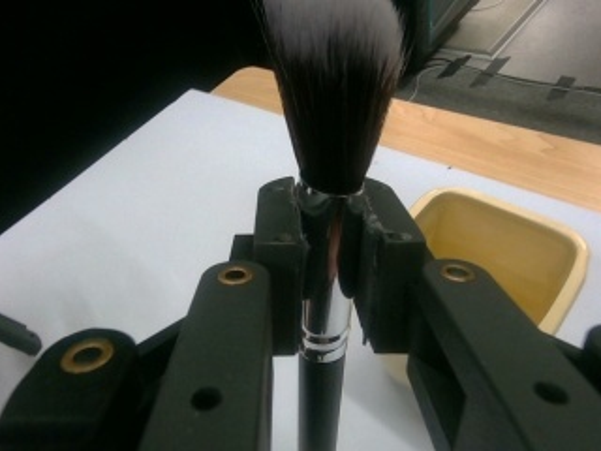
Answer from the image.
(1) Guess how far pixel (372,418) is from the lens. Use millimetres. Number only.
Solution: 263
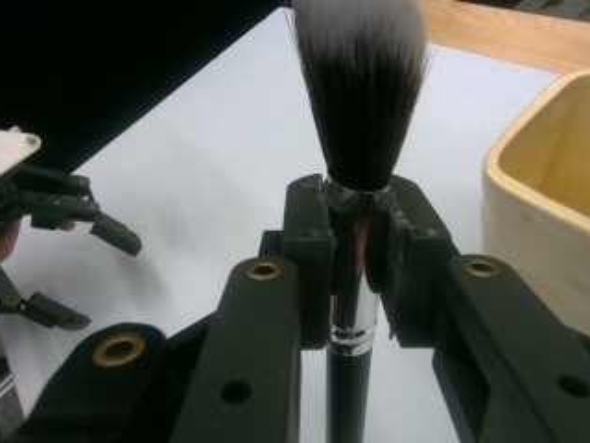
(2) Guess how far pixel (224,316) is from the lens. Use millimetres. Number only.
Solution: 63
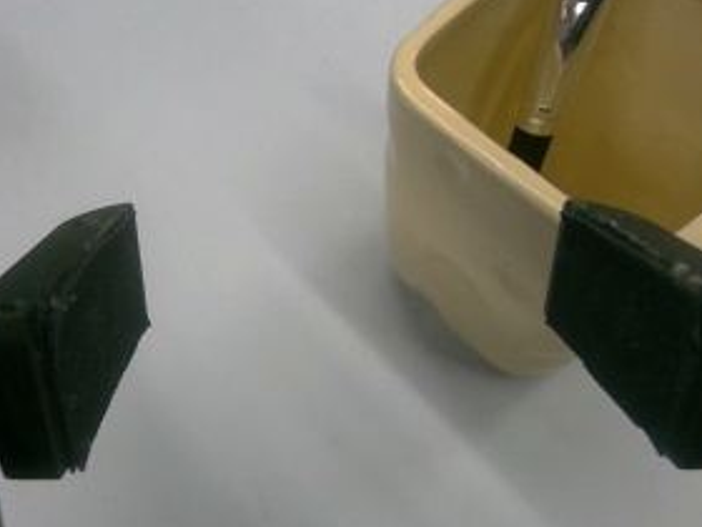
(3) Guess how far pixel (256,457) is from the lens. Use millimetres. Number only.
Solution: 203
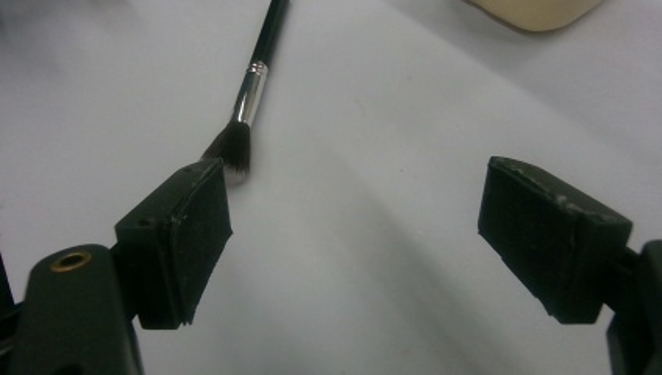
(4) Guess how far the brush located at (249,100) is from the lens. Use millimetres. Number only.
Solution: 197
